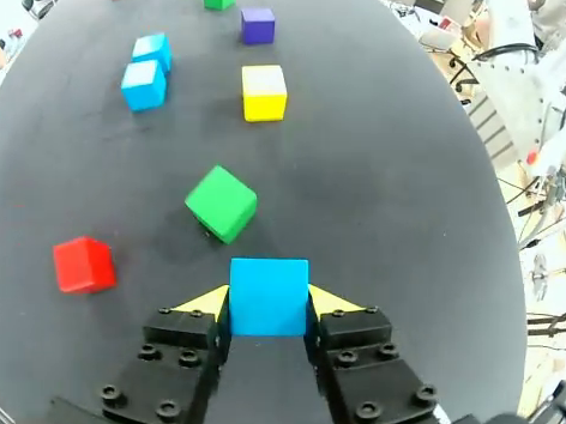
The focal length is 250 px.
Q: Quick one: depth of pixel <88, 34> (m)? Return JSON.
A: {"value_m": 0.210}
Q: Find the depth of pixel <197, 332>. Measure in m. Return JSON.
A: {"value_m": 0.066}
Q: In this photo, does pixel <285, 341> lie less than 0.06 m from the point the shot was taken from? Return JSON.
A: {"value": false}
Q: At what distance from the camera does pixel <303, 400> appear (m)? Return JSON.
A: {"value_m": 0.136}
